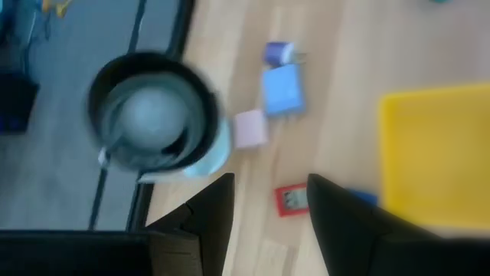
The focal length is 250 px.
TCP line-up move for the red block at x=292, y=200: 4.2 cm to the right, then 11.0 cm down
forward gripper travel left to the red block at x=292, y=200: 15.3 cm
